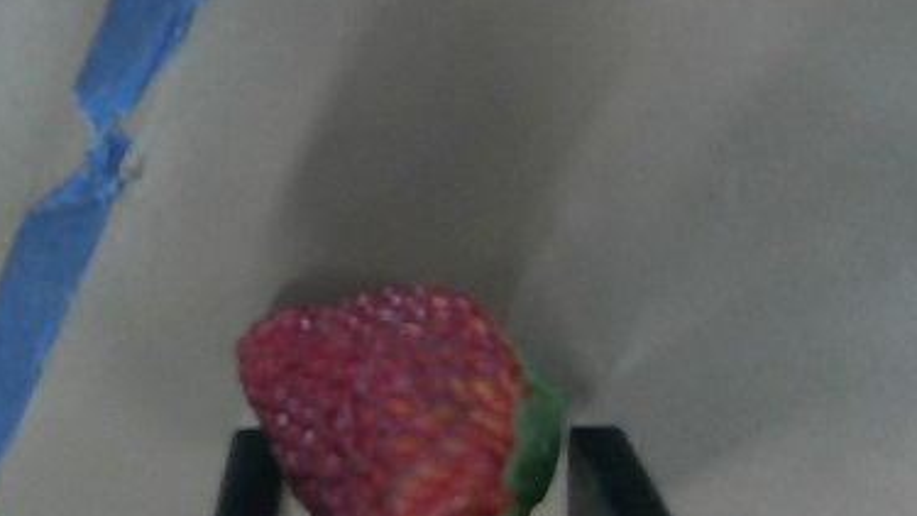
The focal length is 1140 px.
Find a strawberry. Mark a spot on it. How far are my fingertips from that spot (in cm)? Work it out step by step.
Where the fingertips would meet: pixel (427, 498), depth ≈ 16.0 cm
Strawberry: pixel (404, 416), depth ≈ 12.0 cm
Ahead = object depth − fingertip depth = 12.0 − 16.0 = -4.0 cm
Right of the fingertips ≈ -0.6 cm
Down from the fingertips ≈ -2.3 cm
Straight-line distance = √(ahead² + right² + down²) = √((-4.0)² + (-0.6)² + (-2.3)²) = 4.7 cm
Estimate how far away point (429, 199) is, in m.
0.137
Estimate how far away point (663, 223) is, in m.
0.136
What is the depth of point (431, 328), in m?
0.127
